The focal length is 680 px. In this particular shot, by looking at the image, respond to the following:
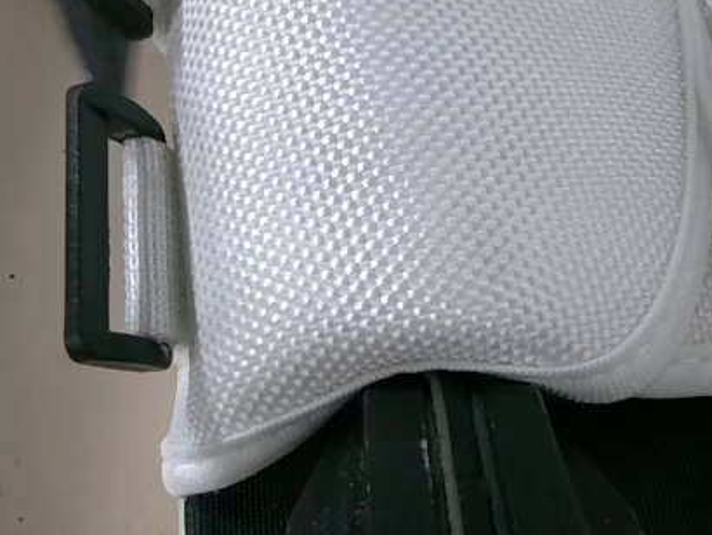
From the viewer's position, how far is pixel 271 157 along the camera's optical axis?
0.081 meters

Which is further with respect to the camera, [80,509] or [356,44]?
[80,509]

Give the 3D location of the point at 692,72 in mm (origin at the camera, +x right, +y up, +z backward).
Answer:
(47, 27, -94)

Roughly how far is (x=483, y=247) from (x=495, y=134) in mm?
14

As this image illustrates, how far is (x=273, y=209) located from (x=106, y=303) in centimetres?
2.1

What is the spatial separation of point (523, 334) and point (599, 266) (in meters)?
0.013

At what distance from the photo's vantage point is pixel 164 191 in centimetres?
8.6

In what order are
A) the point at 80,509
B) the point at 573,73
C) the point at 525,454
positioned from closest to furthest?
the point at 525,454, the point at 573,73, the point at 80,509

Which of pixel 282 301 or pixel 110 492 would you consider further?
pixel 110 492

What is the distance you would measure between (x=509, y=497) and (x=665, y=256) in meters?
0.039

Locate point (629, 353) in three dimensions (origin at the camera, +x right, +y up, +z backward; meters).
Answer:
(0.031, -0.010, -0.076)

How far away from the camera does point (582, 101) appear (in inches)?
3.34

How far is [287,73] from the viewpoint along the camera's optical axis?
0.083 m

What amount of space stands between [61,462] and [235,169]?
67mm

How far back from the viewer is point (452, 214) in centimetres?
7.4

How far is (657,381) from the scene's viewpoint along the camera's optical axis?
0.273 ft

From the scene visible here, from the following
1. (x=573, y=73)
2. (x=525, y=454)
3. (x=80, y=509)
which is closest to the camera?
(x=525, y=454)

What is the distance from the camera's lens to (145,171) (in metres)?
0.085

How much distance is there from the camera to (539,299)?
7.3cm

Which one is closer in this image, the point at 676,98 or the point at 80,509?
the point at 676,98

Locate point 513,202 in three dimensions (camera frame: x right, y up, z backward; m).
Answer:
(0.018, 0.007, -0.076)

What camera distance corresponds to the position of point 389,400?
6.9 centimetres
